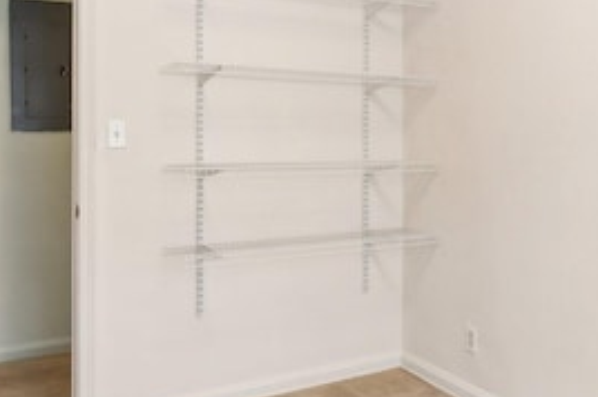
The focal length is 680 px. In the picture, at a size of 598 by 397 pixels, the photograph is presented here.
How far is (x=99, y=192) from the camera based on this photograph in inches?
118

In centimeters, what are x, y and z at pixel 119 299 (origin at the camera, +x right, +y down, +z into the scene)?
(-73, 42, 307)

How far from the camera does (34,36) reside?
4.06 metres

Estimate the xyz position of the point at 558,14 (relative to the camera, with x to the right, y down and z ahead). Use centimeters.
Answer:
(102, -72, 250)

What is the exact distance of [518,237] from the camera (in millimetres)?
2792

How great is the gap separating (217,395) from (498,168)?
1.63 m

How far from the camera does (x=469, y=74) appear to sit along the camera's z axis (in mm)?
3025

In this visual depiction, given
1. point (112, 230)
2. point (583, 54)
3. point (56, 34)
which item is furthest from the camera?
point (56, 34)

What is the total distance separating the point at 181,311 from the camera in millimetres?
3190

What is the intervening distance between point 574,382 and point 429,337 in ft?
3.16

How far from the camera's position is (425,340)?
346 centimetres

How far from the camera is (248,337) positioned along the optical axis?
3.33 m

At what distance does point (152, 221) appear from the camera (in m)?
3.09

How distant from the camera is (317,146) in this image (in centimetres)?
339

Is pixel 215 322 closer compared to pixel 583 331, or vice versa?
pixel 583 331

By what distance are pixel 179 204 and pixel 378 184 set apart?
101 cm

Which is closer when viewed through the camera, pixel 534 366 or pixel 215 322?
pixel 534 366

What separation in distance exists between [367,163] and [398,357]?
1.07 metres

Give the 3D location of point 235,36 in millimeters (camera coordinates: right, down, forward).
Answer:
(-277, -749, 3164)

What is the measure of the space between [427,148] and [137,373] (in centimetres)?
167

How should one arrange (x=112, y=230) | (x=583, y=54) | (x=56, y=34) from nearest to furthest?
(x=583, y=54)
(x=112, y=230)
(x=56, y=34)

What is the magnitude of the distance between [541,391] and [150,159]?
1.90 metres
